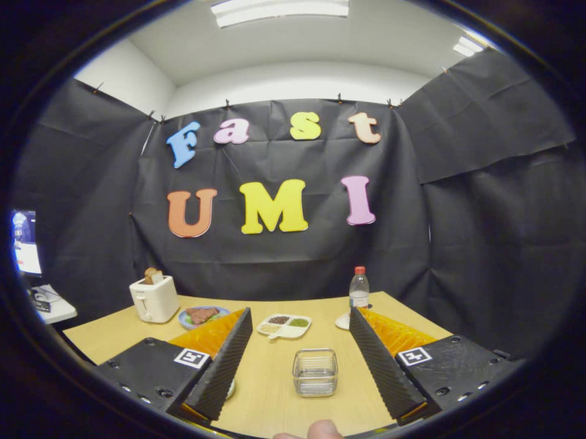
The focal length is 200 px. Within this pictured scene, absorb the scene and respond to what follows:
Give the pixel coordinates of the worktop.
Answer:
(266,396)

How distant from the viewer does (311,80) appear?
1.145m

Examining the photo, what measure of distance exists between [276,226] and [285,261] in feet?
0.677

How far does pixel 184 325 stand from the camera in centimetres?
46.6

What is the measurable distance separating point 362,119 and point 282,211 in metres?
0.861

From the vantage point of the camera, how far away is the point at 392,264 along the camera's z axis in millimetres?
950

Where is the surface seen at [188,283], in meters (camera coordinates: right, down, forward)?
(-0.585, 0.396, 0.923)

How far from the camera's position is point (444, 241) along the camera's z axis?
787 mm

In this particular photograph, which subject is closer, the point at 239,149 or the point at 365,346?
the point at 365,346

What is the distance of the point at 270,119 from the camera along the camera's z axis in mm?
1075

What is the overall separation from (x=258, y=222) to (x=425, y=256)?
0.938 metres

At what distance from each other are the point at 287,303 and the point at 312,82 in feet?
5.463

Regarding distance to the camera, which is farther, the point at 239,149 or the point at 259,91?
the point at 259,91

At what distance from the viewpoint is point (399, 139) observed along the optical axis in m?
1.006

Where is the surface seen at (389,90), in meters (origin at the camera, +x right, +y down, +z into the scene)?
(0.755, -1.221, 1.102)

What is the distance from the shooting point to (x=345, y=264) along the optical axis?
3.198 ft

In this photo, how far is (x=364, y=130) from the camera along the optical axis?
1047mm

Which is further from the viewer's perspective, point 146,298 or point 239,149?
point 239,149
